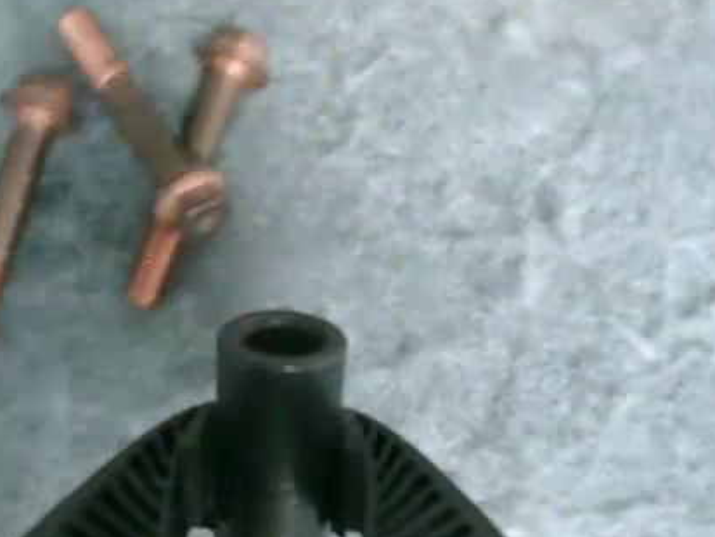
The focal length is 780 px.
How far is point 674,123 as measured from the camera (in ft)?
0.717

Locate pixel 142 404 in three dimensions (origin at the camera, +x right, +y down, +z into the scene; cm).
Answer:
(-5.3, 3.3, 18.8)

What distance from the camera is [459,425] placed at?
192 millimetres

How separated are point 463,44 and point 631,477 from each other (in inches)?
4.78

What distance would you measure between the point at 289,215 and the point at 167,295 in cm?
3.8

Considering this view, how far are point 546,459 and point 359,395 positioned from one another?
4.8 centimetres

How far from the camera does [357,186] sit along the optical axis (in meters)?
0.206

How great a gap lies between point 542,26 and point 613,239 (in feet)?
0.208

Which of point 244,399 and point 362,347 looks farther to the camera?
point 362,347

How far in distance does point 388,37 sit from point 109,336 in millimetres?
110

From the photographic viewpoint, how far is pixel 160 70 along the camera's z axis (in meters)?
0.210

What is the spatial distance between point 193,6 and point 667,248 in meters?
0.143

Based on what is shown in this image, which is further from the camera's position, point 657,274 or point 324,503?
point 657,274

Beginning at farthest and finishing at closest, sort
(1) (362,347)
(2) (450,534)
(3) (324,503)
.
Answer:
(1) (362,347) > (3) (324,503) > (2) (450,534)

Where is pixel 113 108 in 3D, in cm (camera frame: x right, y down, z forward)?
(-6.2, -4.1, 19.7)

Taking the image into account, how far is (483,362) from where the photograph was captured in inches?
7.76

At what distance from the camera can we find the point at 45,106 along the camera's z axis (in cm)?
19.1

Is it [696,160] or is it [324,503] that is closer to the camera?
[324,503]

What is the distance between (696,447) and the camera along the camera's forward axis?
0.197 m

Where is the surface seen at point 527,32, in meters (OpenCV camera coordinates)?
(0.047, -0.066, 0.222)

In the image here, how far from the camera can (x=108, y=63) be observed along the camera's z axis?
0.657 ft

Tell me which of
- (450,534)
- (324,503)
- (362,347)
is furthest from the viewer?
(362,347)

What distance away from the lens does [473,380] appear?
196 mm
